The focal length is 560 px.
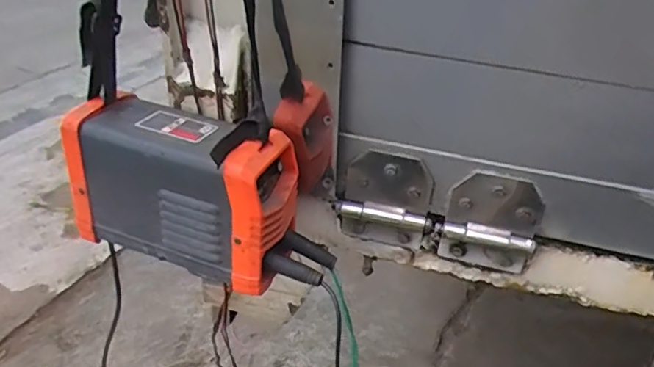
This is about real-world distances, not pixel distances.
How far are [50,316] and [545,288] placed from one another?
2508 millimetres

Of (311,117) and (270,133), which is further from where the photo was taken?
(311,117)

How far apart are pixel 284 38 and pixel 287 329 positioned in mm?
1627

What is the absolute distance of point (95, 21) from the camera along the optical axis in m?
0.606

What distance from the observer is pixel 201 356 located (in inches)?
83.38

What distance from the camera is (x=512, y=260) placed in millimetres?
671

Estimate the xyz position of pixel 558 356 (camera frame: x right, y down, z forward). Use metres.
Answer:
(0.746, 0.559, 1.811)

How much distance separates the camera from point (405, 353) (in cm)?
187.8

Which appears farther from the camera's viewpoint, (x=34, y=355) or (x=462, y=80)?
(x=34, y=355)

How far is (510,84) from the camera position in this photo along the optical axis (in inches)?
30.21

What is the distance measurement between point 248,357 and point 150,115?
5.209ft

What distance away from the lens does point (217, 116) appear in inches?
26.39

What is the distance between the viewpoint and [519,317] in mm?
1879

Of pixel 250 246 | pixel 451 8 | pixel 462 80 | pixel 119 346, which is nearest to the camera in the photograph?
pixel 250 246

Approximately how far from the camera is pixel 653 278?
0.639 meters

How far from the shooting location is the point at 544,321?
1.842 metres

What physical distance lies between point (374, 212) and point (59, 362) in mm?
2194

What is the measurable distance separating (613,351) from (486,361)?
383 millimetres

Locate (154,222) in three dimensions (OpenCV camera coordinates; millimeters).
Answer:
(-195, 45, 635)

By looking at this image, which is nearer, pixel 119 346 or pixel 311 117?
pixel 311 117

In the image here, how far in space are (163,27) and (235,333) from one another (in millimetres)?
1584

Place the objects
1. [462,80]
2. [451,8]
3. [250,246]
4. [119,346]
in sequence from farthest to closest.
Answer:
[119,346]
[462,80]
[451,8]
[250,246]

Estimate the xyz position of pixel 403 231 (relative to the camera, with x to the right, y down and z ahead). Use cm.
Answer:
(9.4, 5.9, 69.0)
